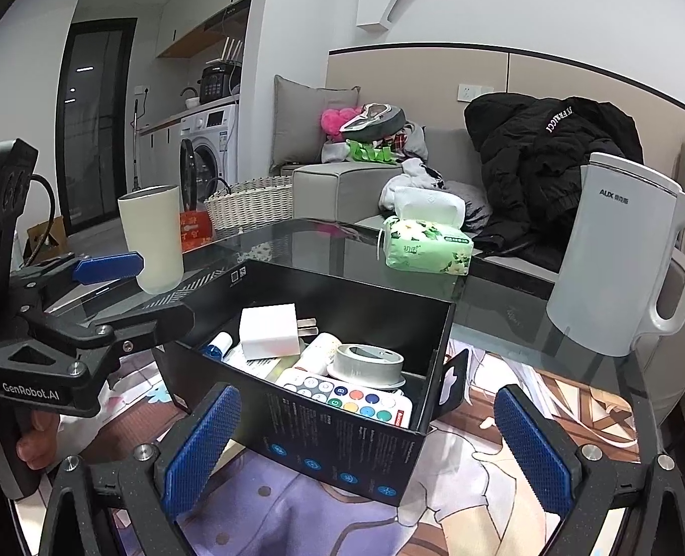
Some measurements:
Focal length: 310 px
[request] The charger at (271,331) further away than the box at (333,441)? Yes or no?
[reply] Yes
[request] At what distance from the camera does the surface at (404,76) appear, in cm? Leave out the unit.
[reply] 132.7
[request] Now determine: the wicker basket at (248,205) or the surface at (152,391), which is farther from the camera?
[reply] wicker basket at (248,205)
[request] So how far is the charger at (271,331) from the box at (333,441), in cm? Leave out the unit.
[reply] 10.3
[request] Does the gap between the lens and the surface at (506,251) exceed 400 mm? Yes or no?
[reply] Yes
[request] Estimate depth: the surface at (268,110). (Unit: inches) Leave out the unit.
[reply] 53.6
